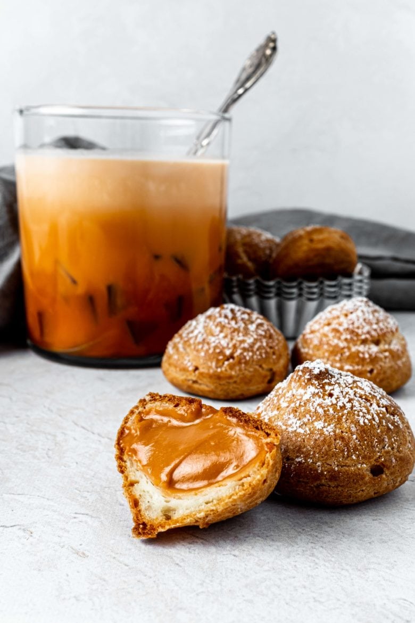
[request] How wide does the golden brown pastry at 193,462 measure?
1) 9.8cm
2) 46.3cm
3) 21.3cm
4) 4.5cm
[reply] 4) 4.5cm
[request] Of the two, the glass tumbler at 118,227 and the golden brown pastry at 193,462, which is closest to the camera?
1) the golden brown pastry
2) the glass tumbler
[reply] 1) the golden brown pastry
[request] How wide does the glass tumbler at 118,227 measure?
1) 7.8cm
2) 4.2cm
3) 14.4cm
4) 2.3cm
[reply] 1) 7.8cm
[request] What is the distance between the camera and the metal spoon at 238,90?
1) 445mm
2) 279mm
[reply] 1) 445mm
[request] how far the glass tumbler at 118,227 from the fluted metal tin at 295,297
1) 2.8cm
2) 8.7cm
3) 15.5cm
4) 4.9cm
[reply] 2) 8.7cm
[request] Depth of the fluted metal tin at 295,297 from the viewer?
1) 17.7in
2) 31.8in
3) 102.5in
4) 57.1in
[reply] 1) 17.7in
